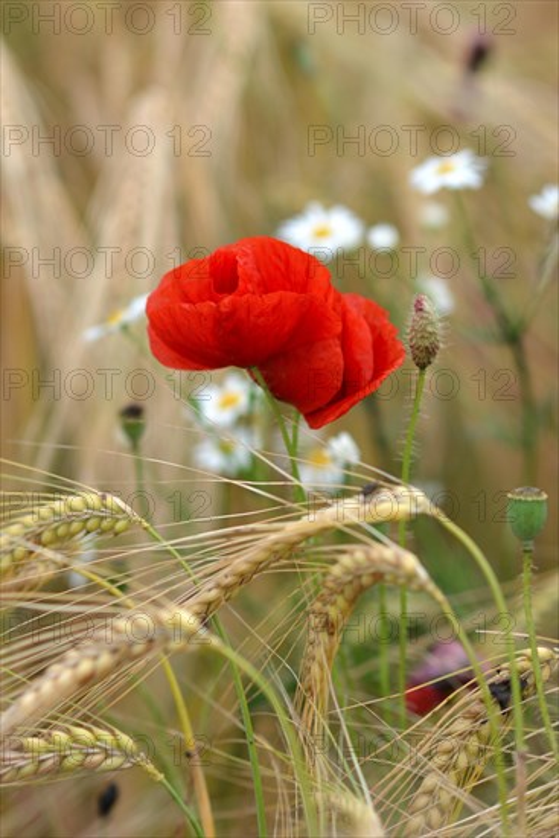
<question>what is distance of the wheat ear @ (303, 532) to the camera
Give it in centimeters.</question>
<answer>Approximately 36.7 cm.</answer>
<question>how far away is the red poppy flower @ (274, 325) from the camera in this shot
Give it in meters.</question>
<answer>Approximately 0.424 m.</answer>
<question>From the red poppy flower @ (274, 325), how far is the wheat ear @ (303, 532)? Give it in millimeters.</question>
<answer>Approximately 73 mm.</answer>
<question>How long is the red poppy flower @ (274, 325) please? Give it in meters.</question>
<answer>Approximately 0.061 m.</answer>
